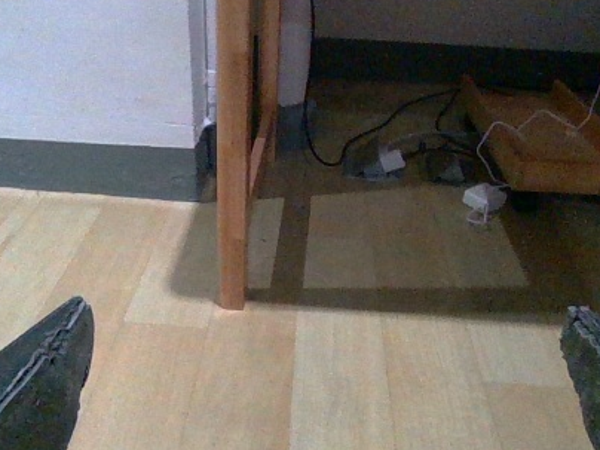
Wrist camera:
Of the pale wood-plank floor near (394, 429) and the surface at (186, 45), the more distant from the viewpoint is the surface at (186, 45).
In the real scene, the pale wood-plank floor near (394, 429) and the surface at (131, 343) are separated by 35.2 cm, point to point.
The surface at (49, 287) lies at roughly 86.4 cm from the camera.
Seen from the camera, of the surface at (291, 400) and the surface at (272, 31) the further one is the surface at (272, 31).
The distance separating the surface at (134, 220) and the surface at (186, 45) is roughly 31.5 cm.
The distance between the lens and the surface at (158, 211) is 105.4 cm.
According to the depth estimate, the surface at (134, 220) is 102.6 cm from the camera.
